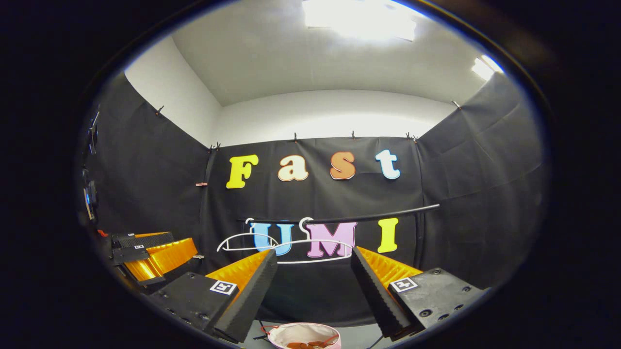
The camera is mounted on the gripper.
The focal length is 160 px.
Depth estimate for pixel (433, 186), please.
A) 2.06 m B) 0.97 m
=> B)
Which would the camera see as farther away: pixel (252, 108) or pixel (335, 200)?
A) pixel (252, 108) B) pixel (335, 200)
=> A)
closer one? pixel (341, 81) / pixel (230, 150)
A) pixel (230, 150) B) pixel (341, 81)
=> A)
